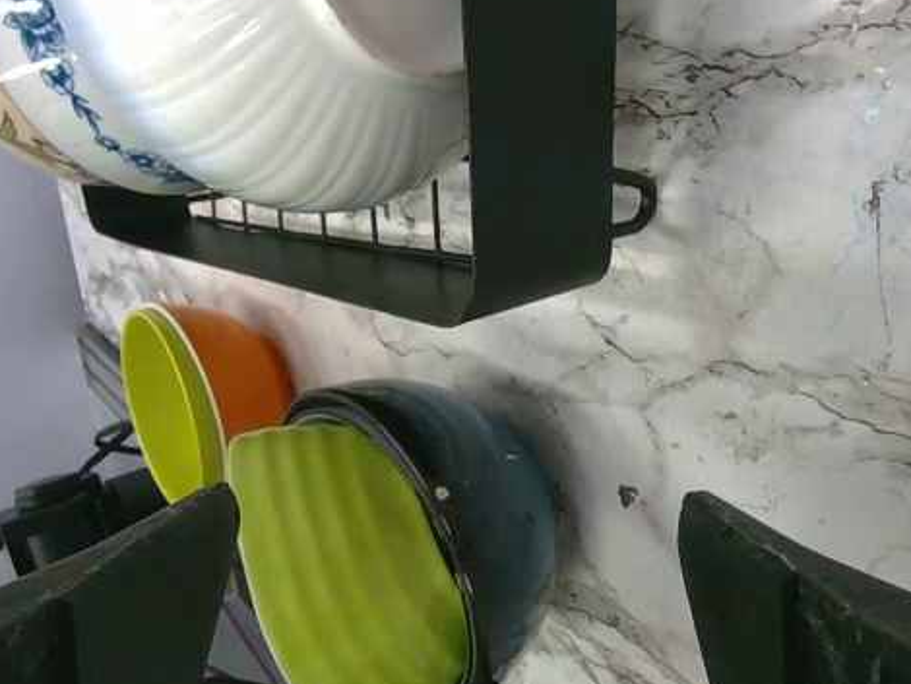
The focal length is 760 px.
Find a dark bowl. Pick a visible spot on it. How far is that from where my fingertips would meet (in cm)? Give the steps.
Where the fingertips would meet: pixel (453, 508), depth ≈ 14.9 cm
Dark bowl: pixel (479, 481), depth ≈ 23.5 cm
Forward = object depth - fingertip depth = 23.5 - 14.9 = 8.6 cm
Right of the fingertips ≈ 0.5 cm
Down from the fingertips ≈ 0.3 cm
Distance = √(forward² + right² + down²) = √(8.6² + 0.5² + 0.3²) = 8.6 cm
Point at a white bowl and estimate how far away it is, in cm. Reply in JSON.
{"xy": [289, 68], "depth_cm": 15.3}
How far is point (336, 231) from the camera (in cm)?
33.5
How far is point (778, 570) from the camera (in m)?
0.100
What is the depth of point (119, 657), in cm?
10.3
